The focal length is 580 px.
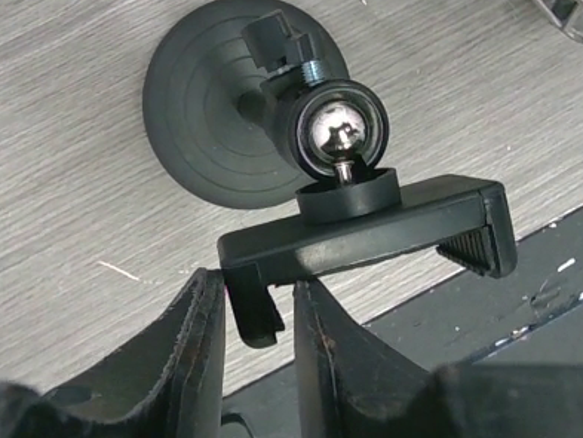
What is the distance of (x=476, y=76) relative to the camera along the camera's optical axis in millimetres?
340

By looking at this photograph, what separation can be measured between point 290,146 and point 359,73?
7.53 inches

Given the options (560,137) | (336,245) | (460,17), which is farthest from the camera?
(560,137)

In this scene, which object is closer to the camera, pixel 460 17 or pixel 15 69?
pixel 15 69

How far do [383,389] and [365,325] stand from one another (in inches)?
11.45

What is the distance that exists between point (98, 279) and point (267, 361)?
0.111 metres

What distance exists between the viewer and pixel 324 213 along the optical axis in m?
0.143

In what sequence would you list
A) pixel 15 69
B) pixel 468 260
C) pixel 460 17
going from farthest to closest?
pixel 460 17 > pixel 15 69 > pixel 468 260

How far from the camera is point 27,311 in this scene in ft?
1.035

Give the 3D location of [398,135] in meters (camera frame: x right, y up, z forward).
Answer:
(0.061, 0.048, 0.338)

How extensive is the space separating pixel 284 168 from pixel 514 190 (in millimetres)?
149

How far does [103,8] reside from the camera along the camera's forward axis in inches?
11.37

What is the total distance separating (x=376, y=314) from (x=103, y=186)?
0.178 m

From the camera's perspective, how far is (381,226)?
0.138 m

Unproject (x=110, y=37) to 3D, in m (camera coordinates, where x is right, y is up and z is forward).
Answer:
(-0.093, 0.093, 0.293)

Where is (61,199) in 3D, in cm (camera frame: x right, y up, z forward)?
(-12.3, 1.0, 30.6)

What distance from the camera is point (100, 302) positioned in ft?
1.060

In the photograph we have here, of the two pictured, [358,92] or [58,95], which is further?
[58,95]

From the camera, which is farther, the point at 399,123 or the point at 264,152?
the point at 399,123

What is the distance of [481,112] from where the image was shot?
0.345 meters

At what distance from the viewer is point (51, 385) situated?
32.8 cm

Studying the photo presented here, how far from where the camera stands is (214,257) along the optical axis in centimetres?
33.1

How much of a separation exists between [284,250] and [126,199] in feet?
0.653
